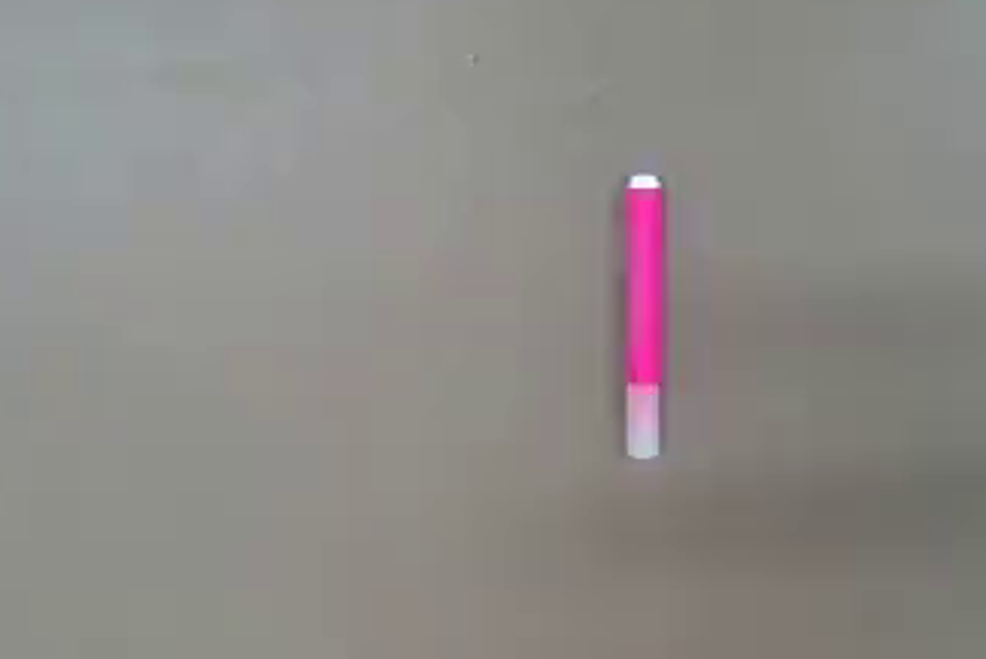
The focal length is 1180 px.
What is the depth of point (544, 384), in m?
0.569
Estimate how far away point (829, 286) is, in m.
0.558
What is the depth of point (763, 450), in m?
0.576
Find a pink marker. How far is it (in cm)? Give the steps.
Position in the image: (647, 192)
Endpoints: (644, 174), (644, 457)
Apparent span = 457 − 174 = 283 px
Real span ≈ 13.2 cm
Depth = focal length × real span / apparent span = 1180 × 13.2 / 283 = 55.0 cm
